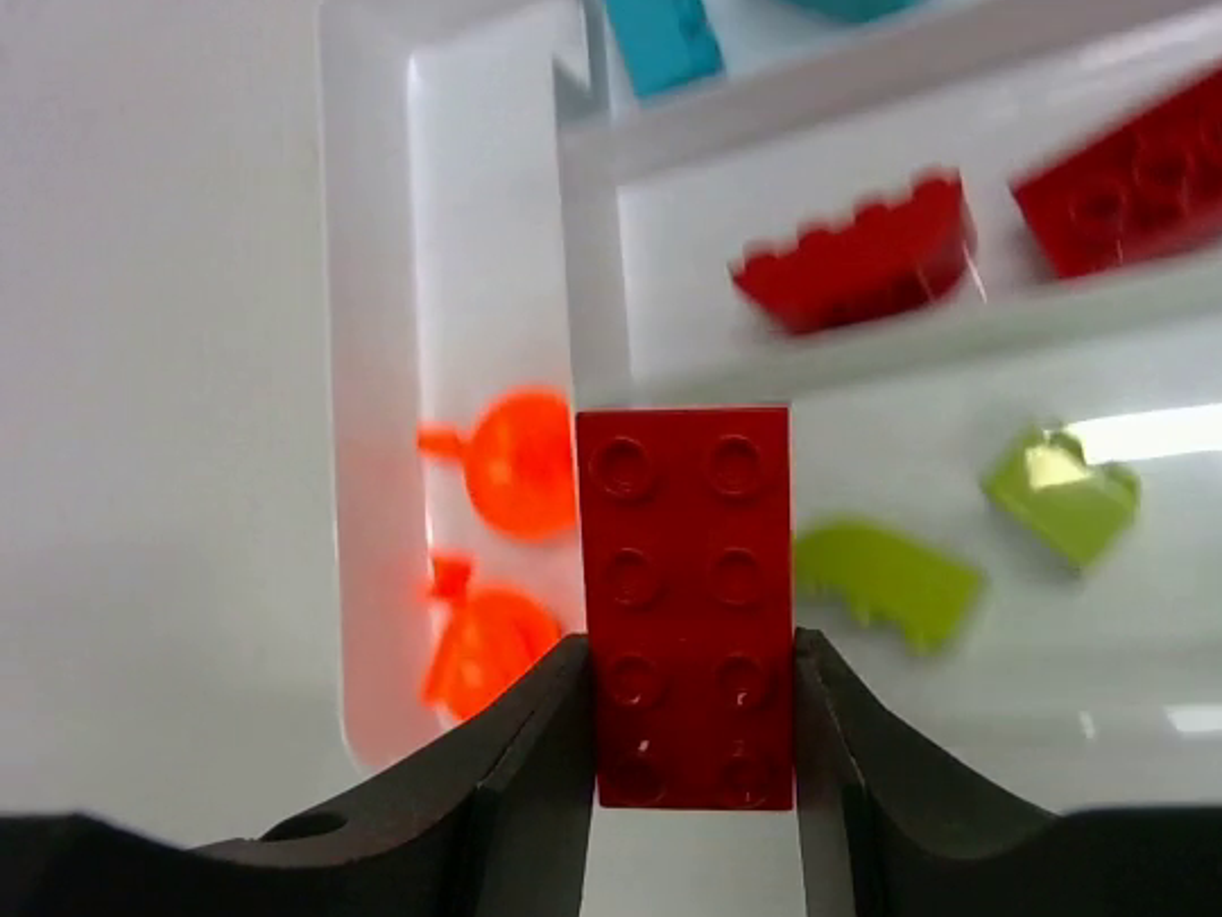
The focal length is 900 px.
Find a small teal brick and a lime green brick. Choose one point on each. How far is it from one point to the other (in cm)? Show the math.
Small teal brick: pixel (661, 21), depth ≈ 25.3 cm
Lime green brick: pixel (1078, 506), depth ≈ 20.1 cm
Gap in the image plane ≈ 17.1 cm
Depth gap = 25.3 - 20.1 = 5.2 cm
Straight-line distance = √(gap in the image plane² + depth gap²) = √(17.1² + 5.2²) = 17.9 cm
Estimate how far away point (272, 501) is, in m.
0.35
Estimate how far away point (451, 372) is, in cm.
31.6
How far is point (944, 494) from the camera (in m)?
0.24
